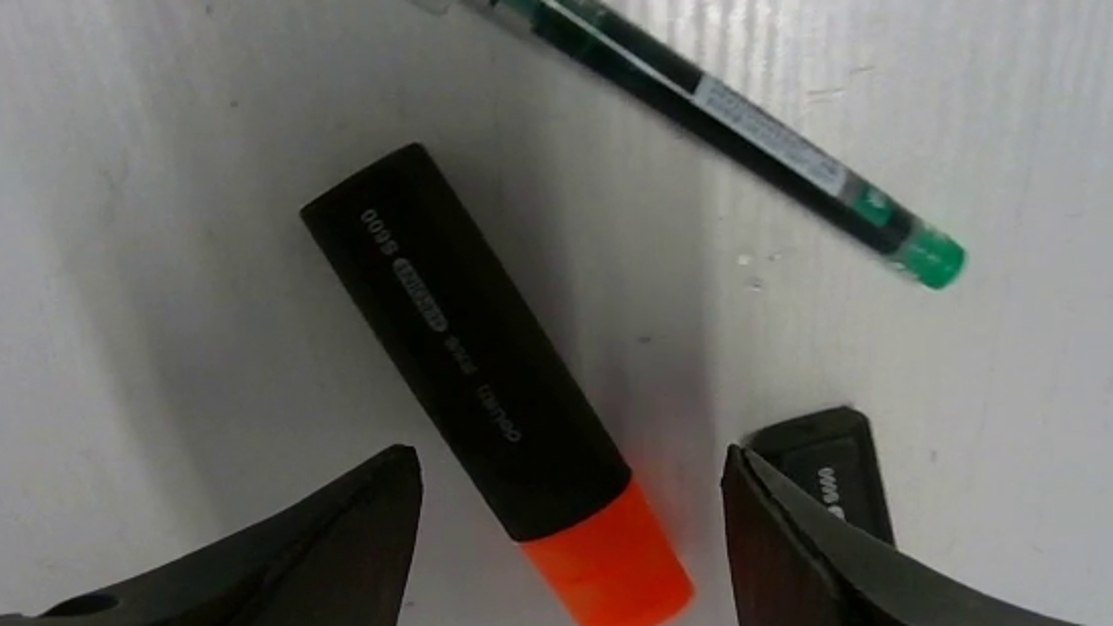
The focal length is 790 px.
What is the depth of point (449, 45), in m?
0.13
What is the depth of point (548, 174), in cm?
13.7
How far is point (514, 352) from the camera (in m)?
0.14
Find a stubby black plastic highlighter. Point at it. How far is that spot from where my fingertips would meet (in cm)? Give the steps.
Where the fingertips would meet: pixel (568, 465), depth ≈ 14.9 cm
Stubby black plastic highlighter: pixel (471, 378), depth ≈ 13.8 cm
Forward = object depth − fingertip depth = 13.8 − 14.9 = -1.1 cm
Right of the fingertips ≈ -1.7 cm
Down from the fingertips ≈ -1.6 cm
Distance = √(forward² + right² + down²) = √((-1.1)² + (-1.7)² + (-1.6)²) = 2.6 cm
